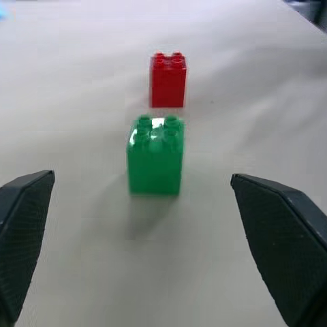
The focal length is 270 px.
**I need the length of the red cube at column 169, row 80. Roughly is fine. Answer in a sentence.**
A ruler laid along the red cube at column 169, row 80 would read about 51 mm.

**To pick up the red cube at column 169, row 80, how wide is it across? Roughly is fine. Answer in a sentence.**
The red cube at column 169, row 80 is approximately 32 mm in width.

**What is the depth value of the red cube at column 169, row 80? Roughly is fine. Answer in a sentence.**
As far as I can tell, the red cube at column 169, row 80 is 247 mm from the camera.

